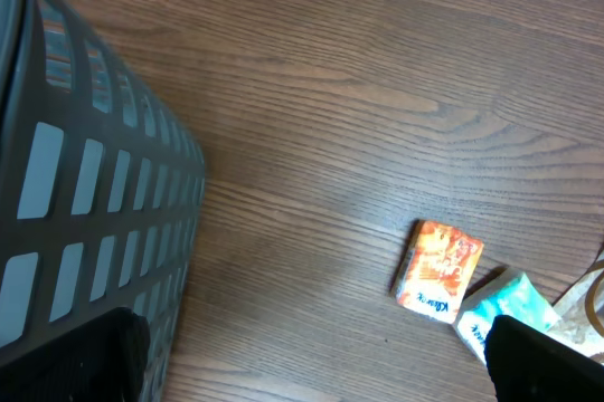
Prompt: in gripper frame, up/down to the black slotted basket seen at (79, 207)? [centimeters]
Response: Up: 1.7 centimetres

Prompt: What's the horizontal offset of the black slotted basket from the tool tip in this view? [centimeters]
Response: Left: 7.9 centimetres

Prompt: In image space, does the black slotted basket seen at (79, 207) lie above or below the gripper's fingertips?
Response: Above

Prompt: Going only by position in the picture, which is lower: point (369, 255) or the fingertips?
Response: The fingertips

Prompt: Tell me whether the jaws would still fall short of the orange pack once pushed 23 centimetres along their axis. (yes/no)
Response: No

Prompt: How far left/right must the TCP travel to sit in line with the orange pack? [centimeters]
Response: Right: 10.4 centimetres

